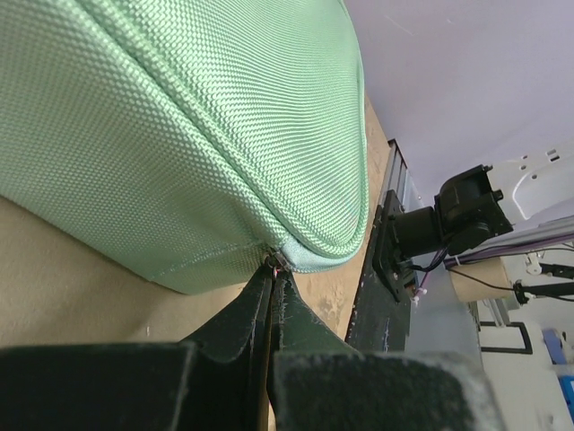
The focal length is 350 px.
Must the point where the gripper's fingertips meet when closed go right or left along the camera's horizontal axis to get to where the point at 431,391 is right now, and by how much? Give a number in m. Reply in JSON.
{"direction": "right", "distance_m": 0.021}

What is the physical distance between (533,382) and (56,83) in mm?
2710

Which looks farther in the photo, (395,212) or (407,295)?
(395,212)

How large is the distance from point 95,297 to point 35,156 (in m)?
0.065

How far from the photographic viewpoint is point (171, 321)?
17.2 centimetres

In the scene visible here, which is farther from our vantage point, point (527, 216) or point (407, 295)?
point (407, 295)

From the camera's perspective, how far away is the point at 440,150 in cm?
71.8

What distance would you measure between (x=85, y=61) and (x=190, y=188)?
1.61 inches

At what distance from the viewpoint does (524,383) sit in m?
2.053

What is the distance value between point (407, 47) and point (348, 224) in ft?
1.998

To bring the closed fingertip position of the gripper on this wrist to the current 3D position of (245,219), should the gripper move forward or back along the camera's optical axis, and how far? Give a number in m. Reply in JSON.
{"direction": "back", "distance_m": 0.037}

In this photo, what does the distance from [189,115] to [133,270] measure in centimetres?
9.4

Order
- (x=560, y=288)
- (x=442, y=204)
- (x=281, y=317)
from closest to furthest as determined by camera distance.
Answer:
(x=281, y=317), (x=442, y=204), (x=560, y=288)

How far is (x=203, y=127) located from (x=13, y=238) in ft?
0.294

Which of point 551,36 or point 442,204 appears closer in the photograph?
point 442,204

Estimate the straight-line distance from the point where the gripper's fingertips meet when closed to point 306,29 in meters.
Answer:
0.121

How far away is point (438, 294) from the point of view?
66.1 centimetres

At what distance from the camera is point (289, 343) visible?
0.074 m

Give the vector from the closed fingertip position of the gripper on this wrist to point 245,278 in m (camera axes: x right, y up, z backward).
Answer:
(-0.013, -0.002, -0.007)

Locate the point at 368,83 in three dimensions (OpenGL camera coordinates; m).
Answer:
(0.148, 0.265, -0.683)

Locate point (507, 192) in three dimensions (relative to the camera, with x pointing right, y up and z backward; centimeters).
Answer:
(24.1, 2.9, -39.0)

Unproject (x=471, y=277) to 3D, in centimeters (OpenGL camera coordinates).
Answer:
(40.3, -13.2, -78.5)

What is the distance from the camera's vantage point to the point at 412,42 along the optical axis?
0.627 metres

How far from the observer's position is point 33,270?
128 millimetres

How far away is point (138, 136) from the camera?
0.308 ft

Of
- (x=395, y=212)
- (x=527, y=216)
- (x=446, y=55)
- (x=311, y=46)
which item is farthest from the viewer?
(x=446, y=55)

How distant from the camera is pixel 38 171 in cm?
11.0
